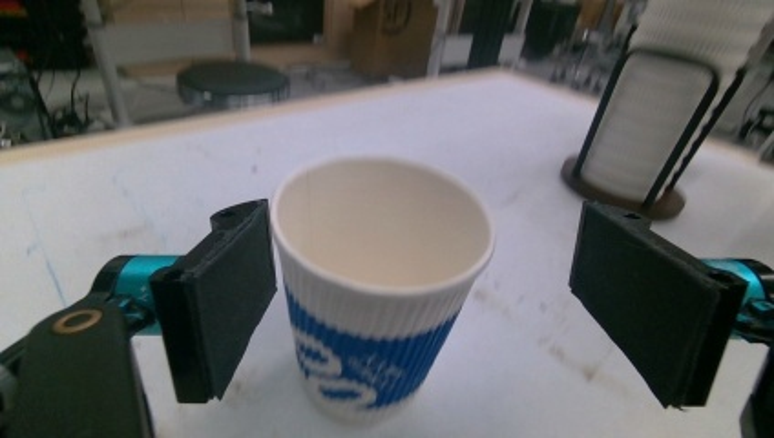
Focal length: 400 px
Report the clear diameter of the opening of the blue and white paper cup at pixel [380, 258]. 7.2 centimetres
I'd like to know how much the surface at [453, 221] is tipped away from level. 72 degrees
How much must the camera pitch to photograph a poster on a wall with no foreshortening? 35 degrees
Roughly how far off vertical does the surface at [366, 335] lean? 5 degrees
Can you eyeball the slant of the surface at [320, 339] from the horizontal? 85 degrees
